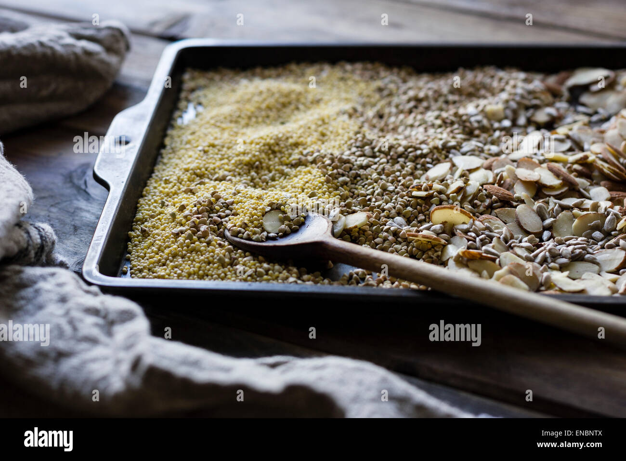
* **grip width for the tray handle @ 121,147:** 0.8 in
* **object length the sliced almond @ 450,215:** 0.8 in
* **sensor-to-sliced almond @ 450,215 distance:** 13.4 in
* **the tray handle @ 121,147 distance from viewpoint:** 14.3 in
